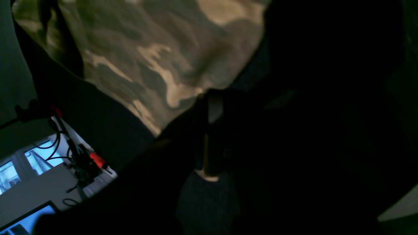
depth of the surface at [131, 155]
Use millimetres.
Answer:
Approx. 277mm.
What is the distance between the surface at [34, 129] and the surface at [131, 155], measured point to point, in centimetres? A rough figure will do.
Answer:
Approx. 60cm.
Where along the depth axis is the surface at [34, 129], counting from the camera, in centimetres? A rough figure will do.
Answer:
Approx. 61cm.
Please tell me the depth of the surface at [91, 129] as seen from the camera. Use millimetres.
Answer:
Approx. 366mm.
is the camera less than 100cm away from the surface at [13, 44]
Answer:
Yep.
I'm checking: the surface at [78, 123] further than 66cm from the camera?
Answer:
Nope.
